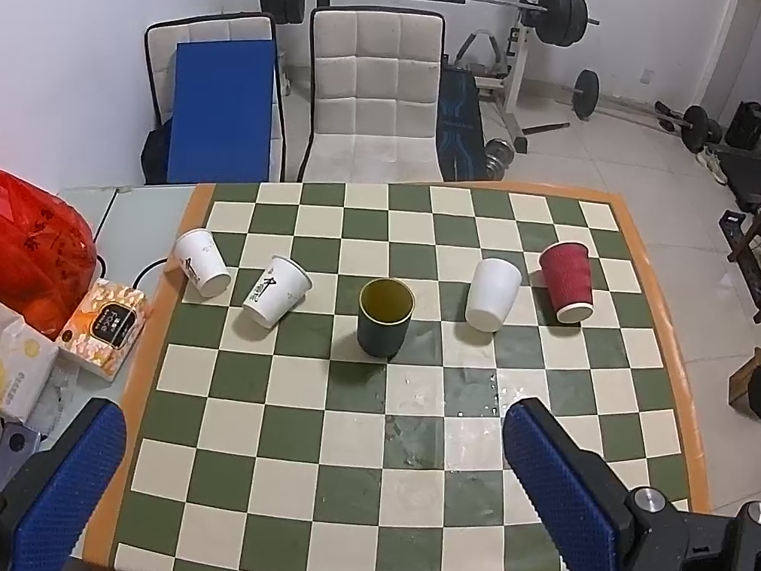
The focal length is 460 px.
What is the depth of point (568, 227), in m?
0.780
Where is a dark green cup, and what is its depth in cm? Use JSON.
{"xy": [385, 300], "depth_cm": 60.2}
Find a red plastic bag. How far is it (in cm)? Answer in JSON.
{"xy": [26, 245], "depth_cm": 59.5}
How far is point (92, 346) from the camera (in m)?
0.598
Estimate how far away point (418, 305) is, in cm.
68.7
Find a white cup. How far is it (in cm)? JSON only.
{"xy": [498, 279], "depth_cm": 62.7}
